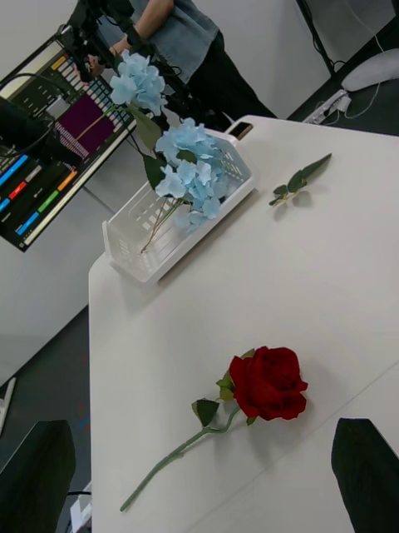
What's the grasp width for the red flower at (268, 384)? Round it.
About 0.07 metres.
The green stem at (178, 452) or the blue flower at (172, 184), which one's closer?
The green stem is closer to the camera.
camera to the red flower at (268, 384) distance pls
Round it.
Roughly 0.33 metres.
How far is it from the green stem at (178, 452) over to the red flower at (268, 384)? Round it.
Around 0.19 metres.
